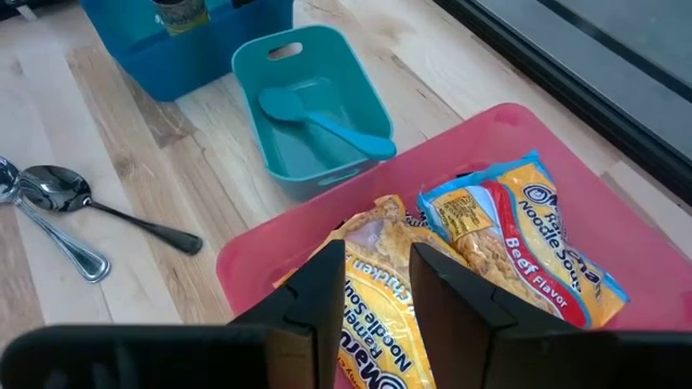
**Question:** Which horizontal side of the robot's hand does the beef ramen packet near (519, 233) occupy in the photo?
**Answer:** Right

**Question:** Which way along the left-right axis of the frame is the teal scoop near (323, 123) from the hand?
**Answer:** Left

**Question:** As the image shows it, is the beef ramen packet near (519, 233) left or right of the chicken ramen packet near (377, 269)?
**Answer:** Right

